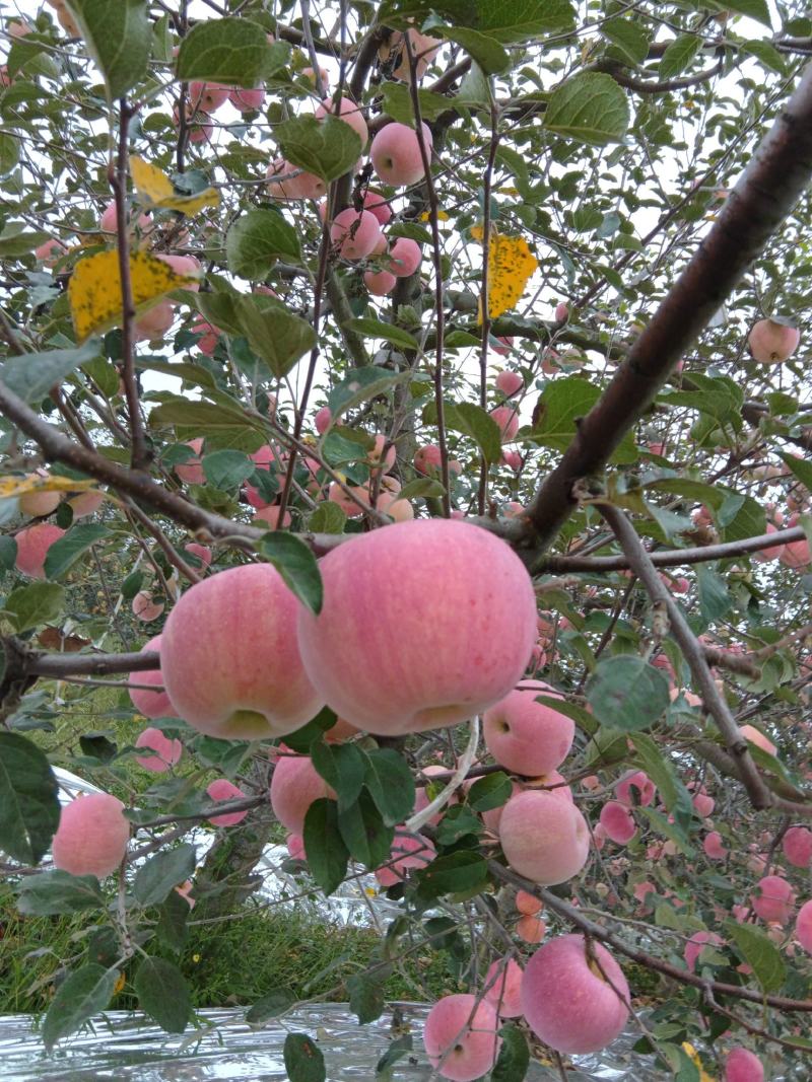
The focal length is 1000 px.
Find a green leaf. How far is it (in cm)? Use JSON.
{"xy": [568, 415], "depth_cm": 69.9}
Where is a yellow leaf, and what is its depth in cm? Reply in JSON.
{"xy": [108, 289], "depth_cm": 52.5}
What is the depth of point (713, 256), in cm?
48.0
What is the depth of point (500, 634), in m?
0.573
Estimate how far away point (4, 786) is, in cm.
65.6
